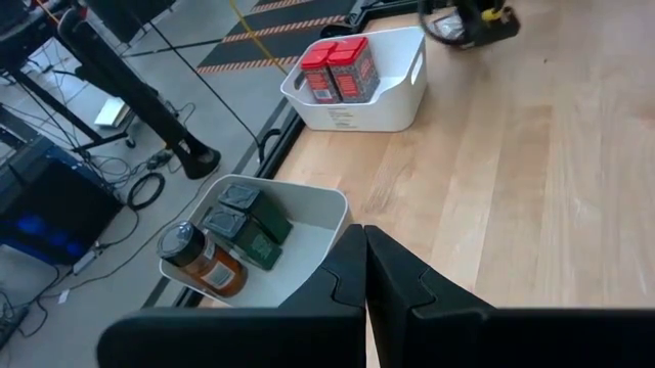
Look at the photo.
Question: I need to know which of pixel column 564, row 231 and pixel column 326, row 65 is farther from the camera.
Answer: Of pixel column 564, row 231 and pixel column 326, row 65, the more remote from the camera is pixel column 326, row 65.

Question: Distance of pixel column 32, row 21 from the lens in centimetres?
Answer: Seen from the camera, pixel column 32, row 21 lies at a depth of 213.1 centimetres.

Question: At what distance from the camera does pixel column 354, row 189 appear in centimetres?
Answer: Along the camera's viewing axis, pixel column 354, row 189 is 43.3 centimetres out.

Question: For this image, is pixel column 176, row 265 less than 50 centimetres away from the camera? (Y/N)
Answer: Y

Question: Does the gap between the lens and pixel column 248, row 99 exceed 400 centimetres? (Y/N)
Answer: N

Question: Less than 86 centimetres from the camera: is that where pixel column 84, row 327 is? (Y/N)
Answer: N

